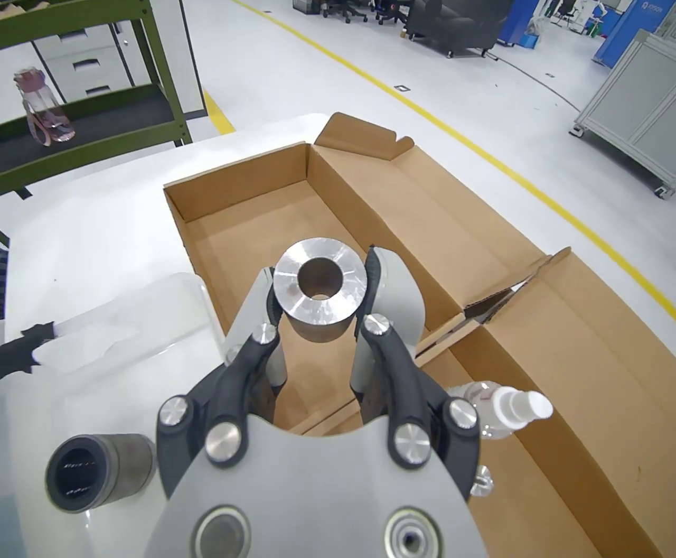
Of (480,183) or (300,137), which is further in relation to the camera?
(480,183)

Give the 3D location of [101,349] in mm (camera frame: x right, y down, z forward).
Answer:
(-206, 73, 229)

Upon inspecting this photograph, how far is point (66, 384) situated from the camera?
9.44 inches

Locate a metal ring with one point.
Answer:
(319, 288)

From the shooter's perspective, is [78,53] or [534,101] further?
[534,101]

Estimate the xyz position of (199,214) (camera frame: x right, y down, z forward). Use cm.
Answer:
(-18.4, -8.2, 37.3)

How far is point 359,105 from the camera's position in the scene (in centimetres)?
186.3

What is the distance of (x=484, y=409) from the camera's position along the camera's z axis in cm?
16.4

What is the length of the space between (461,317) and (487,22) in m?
4.072

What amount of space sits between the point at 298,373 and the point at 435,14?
3.921 meters

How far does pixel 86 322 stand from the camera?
0.197 metres

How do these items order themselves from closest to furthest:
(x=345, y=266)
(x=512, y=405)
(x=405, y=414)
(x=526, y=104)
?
(x=405, y=414) < (x=345, y=266) < (x=512, y=405) < (x=526, y=104)

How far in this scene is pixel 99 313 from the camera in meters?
0.199

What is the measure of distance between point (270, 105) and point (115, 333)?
197.0 centimetres

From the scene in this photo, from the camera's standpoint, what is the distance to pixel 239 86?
1894mm

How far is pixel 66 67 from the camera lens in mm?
1184

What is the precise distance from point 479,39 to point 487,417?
416.4 centimetres

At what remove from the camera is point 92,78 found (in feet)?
4.193
